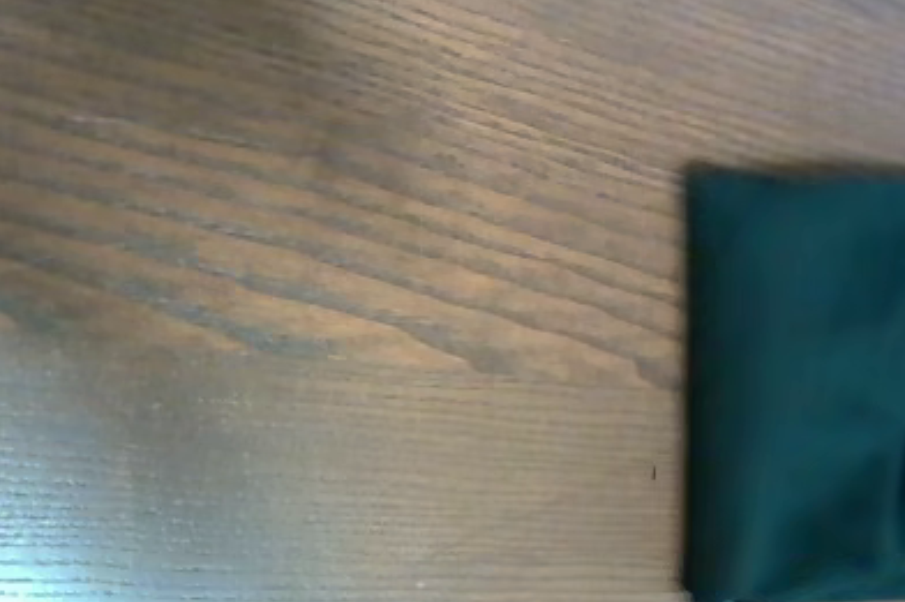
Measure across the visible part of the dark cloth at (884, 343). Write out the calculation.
True span ≈ 19.5 cm
Edge pixels: (884, 181), (884, 598)
Span in pixels = 598 - 181 = 417 px
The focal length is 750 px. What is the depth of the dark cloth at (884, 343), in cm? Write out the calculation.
Distance from the camera = focal length × true span / span in pixels = 750 × 19.5 / 417 = 35.1 cm
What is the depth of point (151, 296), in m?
0.247
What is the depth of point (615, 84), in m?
0.309
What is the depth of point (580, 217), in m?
0.305
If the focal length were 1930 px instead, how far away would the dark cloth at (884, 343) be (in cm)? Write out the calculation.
Distance from the camera = focal length × true span / span in pixels = 1930 × 19.5 / 417 = 90.3 cm
